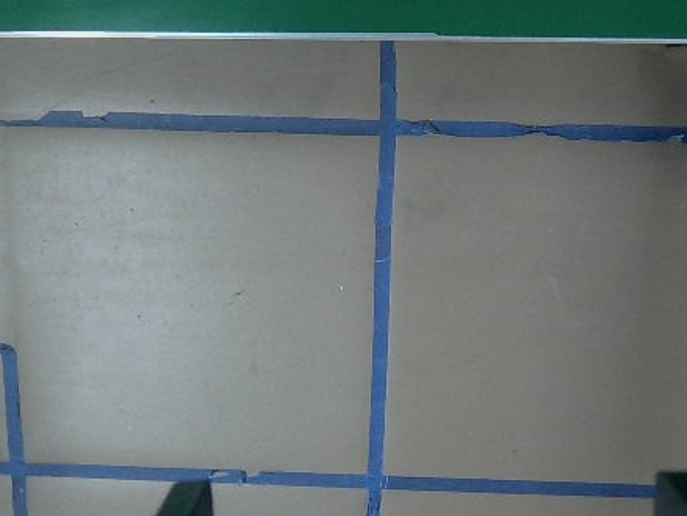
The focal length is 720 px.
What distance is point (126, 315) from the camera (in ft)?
1.60

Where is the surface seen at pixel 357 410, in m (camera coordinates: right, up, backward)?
(0.010, -0.102, -0.491)

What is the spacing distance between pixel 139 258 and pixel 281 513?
0.660ft

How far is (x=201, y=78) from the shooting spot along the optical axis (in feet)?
1.47

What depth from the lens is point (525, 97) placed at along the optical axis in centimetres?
43.8

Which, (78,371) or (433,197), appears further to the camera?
(78,371)

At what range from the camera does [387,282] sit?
0.47 meters

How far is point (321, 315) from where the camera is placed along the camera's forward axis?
0.48 metres

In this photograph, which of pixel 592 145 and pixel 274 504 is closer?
pixel 592 145

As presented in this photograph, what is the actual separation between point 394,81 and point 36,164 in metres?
0.23

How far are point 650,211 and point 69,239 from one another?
1.221 ft

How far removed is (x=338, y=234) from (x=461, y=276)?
3.30 inches

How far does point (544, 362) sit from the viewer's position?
1.559ft

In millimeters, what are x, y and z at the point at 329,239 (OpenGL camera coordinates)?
(-9, 12, -466)

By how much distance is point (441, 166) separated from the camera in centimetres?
45.1

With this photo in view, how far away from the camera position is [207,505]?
144mm

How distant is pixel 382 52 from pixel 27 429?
348 millimetres

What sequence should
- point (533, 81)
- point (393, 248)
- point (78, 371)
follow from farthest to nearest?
point (78, 371) > point (393, 248) > point (533, 81)

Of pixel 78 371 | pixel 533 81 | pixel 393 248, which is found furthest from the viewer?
pixel 78 371

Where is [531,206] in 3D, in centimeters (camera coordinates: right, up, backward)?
(11.9, 3.2, -45.3)

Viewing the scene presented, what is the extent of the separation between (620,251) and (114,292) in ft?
1.08

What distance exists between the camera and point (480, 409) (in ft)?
1.59
